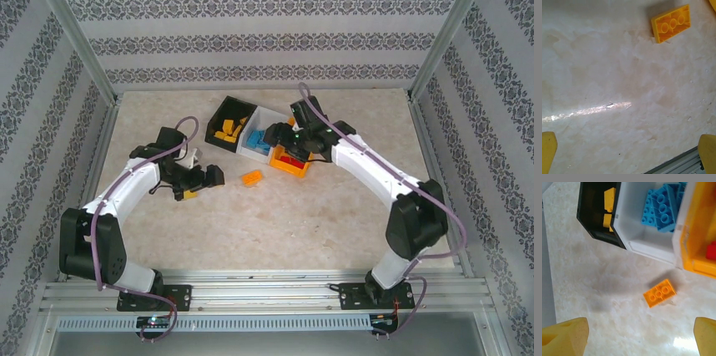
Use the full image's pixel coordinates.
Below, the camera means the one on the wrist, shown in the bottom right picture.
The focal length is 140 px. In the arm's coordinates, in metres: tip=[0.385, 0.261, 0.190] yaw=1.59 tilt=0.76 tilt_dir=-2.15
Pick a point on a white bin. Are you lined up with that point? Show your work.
White bin: pixel (647, 249)
Going straight down, the gripper lands at: (706, 287)
Gap right in the picture ~ -0.086 m
Gap up in the picture ~ 0.065 m
Picture right, in the arm's axes = (cos(yaw), sin(yaw)) = (cos(1.59), sin(1.59)) = (-0.019, 1.000)
Picture up, in the arm's axes = (-sin(yaw), cos(yaw)) = (-1.000, -0.019)
Move = gap right * picture right + gap up * picture up = -0.086 * (-0.019, 1.000) + 0.065 * (-1.000, -0.019) = (-0.063, -0.087) m
Target = tip + move = (0.385, 0.261) + (-0.063, -0.087) = (0.322, 0.174) m
Distance to move = sqrt((-0.063)**2 + (-0.087)**2) = 0.107 m
Lined up (within 0.02 m)? 0.107 >= 0.02, so no
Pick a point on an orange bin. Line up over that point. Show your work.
Orange bin: pixel (712, 270)
Going straight down, the gripper lands at: (706, 287)
Gap right in the picture ~ 0.018 m
Gap up in the picture ~ 0.030 m
Picture right, in the arm's axes = (cos(yaw), sin(yaw)) = (cos(1.59), sin(1.59)) = (-0.019, 1.000)
Picture up, in the arm's axes = (-sin(yaw), cos(yaw)) = (-1.000, -0.019)
Move = gap right * picture right + gap up * picture up = 0.018 * (-0.019, 1.000) + 0.030 * (-1.000, -0.019) = (-0.030, 0.017) m
Target = tip + move = (0.385, 0.261) + (-0.030, 0.017) = (0.355, 0.278) m
Distance to move = sqrt((-0.030)**2 + 0.017**2) = 0.034 m
Lined up already (within 0.02 m)? 0.034 >= 0.02, so no
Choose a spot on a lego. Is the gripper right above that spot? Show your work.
Lego: pixel (659, 292)
Going straight down, the gripper lands at: (706, 287)
Gap right in the picture ~ -0.076 m
Gap up in the picture ~ -0.015 m
Picture right, in the arm's axes = (cos(yaw), sin(yaw)) = (cos(1.59), sin(1.59)) = (-0.019, 1.000)
Picture up, in the arm's axes = (-sin(yaw), cos(yaw)) = (-1.000, -0.019)
Move = gap right * picture right + gap up * picture up = -0.076 * (-0.019, 1.000) + (-0.015) * (-1.000, -0.019) = (0.016, -0.076) m
Target = tip + move = (0.385, 0.261) + (0.016, -0.076) = (0.401, 0.185) m
Distance to move = sqrt(0.016**2 + (-0.076)**2) = 0.078 m
Lined up (within 0.02 m)? 0.078 >= 0.02, so no
